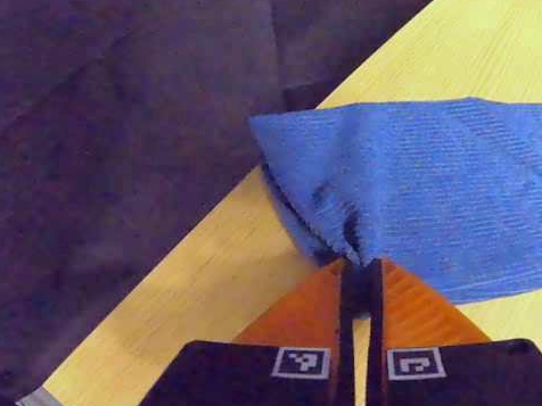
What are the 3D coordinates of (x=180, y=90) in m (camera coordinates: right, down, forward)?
(-0.154, -0.198, 0.556)

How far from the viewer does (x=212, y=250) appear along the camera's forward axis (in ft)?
0.60

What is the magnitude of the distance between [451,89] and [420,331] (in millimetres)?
194

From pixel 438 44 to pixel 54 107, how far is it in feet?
1.66

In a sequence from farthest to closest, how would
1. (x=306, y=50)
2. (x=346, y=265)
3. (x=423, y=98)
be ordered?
(x=306, y=50) → (x=423, y=98) → (x=346, y=265)

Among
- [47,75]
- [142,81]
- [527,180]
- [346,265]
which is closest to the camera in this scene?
[346,265]

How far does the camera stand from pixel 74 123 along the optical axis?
489mm

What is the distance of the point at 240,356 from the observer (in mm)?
86

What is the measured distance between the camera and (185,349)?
8.9 cm

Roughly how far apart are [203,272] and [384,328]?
0.10 meters

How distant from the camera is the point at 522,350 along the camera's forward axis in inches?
2.73

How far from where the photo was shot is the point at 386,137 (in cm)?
19.4

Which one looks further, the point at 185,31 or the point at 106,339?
the point at 185,31

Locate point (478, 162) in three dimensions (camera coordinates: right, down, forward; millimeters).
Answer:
(118, -23, 182)

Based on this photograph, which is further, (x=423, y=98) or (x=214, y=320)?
(x=423, y=98)

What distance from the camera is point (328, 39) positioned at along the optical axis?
0.62 metres

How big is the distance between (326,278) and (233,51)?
0.53m

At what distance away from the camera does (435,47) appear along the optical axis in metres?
0.23

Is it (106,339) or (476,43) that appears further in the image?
(476,43)

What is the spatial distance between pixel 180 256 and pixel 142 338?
5.4cm

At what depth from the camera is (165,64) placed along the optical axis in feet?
1.67

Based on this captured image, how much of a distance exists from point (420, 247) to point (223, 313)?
0.10m

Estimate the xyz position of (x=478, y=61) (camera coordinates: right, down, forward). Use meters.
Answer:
(0.155, -0.119, 0.223)
